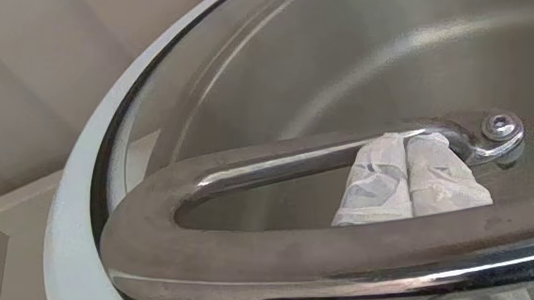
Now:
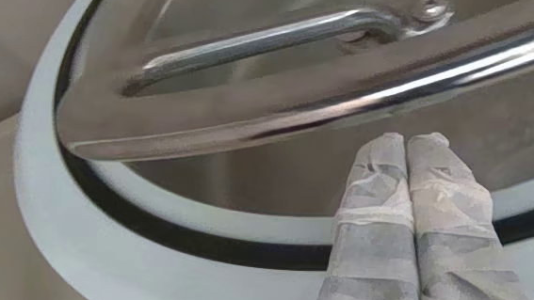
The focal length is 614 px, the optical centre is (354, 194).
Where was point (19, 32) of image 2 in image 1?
[62, 92]
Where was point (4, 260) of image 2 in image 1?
out of view
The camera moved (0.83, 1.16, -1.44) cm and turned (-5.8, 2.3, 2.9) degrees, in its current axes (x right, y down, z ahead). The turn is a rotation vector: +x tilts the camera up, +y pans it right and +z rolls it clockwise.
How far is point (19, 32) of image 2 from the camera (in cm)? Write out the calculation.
In image 1: (62, 92)
Lens distortion: small
With the camera's turn undone = (62, 92) rotated by (5.8, -2.3, -2.9) degrees = (18, 40)
Disparity in y = 40 - 32 = 8 px, too small to triangulate
Depth by eye: about 46.4 cm
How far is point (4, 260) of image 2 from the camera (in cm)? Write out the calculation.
In image 1: out of view, so can't triangulate
Depth by eye: about 44.9 cm
